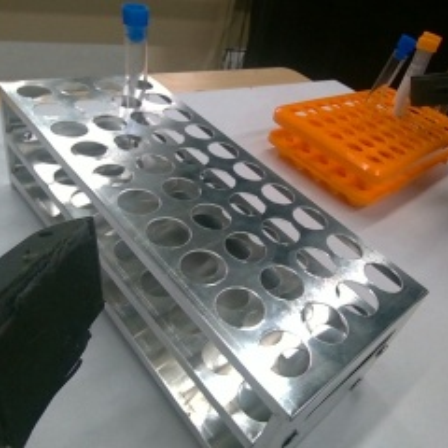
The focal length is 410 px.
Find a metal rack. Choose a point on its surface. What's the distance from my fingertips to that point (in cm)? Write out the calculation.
Where the fingertips would meet: pixel (292, 231), depth ≈ 11.2 cm
Metal rack: pixel (258, 307), depth ≈ 15.2 cm
Forward = object depth - fingertip depth = 15.2 - 11.2 = 4.0 cm
Right of the fingertips ≈ -0.9 cm
Down from the fingertips ≈ 2.9 cm
Distance = sqrt(forward^2 + right^2 + down^2) = sqrt(4.0^2 + (-0.9)^2 + 2.9^2) = 5.0 cm
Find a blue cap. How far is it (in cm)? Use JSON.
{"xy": [407, 42], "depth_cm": 39.2}
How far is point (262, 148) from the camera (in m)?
0.418
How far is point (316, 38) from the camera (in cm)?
143.2
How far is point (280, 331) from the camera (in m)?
0.146
